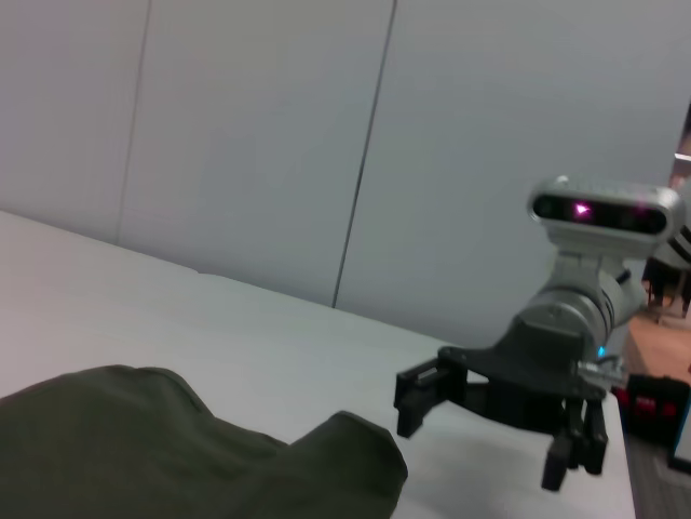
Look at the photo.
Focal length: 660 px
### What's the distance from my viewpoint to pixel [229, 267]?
101.4 cm.

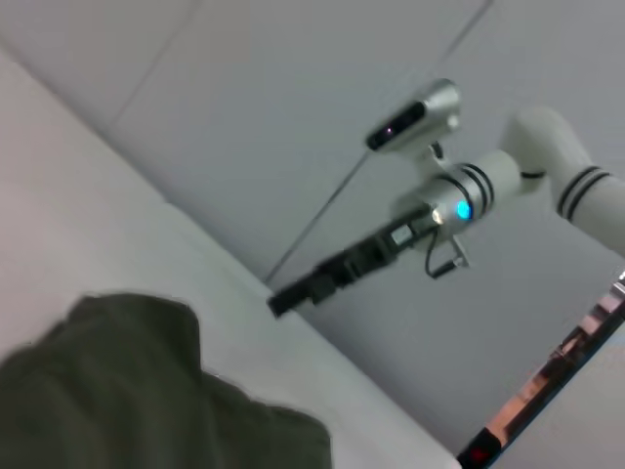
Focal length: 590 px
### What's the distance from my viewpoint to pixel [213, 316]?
66.6 cm.

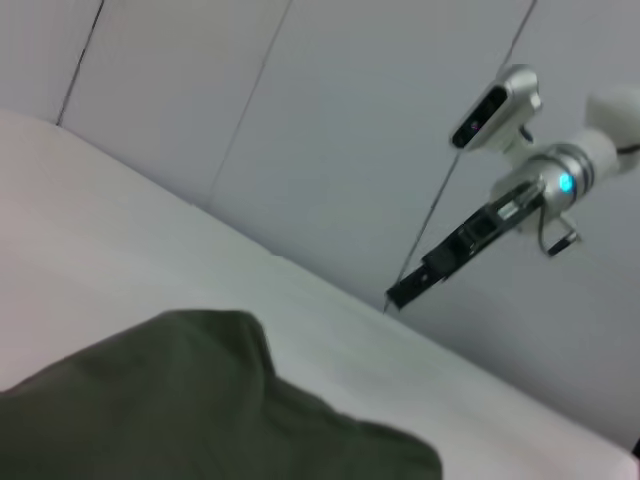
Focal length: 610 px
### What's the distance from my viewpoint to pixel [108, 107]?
120.7 cm.

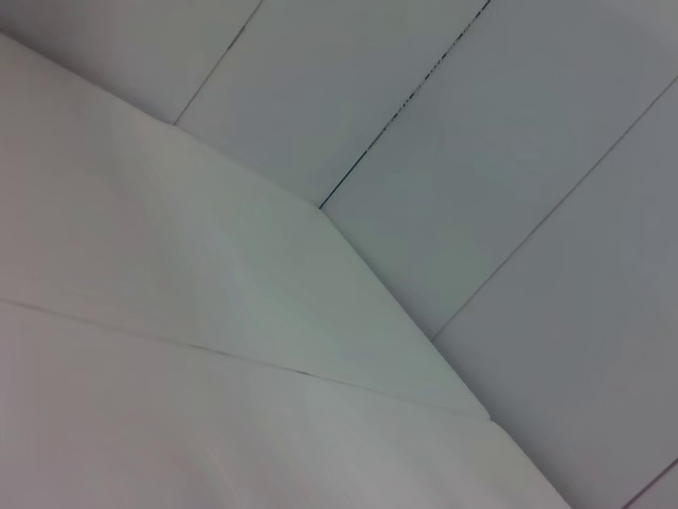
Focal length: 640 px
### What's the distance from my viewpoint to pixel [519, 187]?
111.3 cm.

